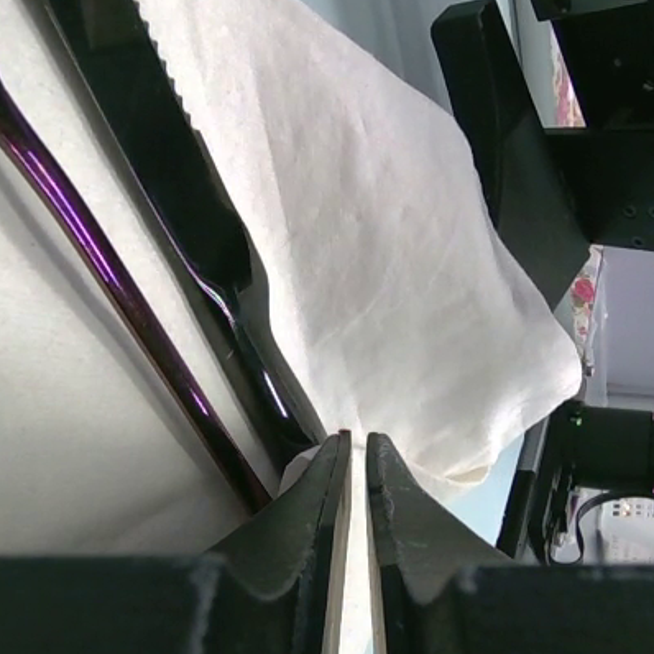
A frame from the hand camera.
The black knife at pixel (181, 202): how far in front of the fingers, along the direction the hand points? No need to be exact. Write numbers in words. one centimetre
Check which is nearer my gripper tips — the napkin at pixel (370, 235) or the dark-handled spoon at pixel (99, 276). the napkin
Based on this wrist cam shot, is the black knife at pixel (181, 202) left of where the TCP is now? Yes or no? yes
